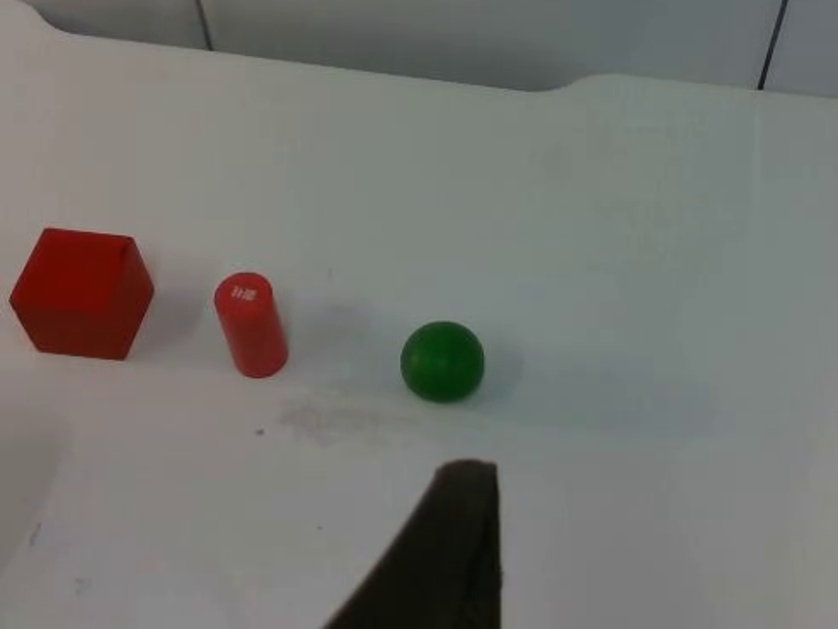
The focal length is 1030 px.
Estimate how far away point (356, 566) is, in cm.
49.8
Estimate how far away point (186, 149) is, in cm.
66.4
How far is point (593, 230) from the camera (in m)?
0.637
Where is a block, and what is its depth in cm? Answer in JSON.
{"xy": [80, 297], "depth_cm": 53.0}
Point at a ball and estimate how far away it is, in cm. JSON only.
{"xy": [440, 355], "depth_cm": 53.2}
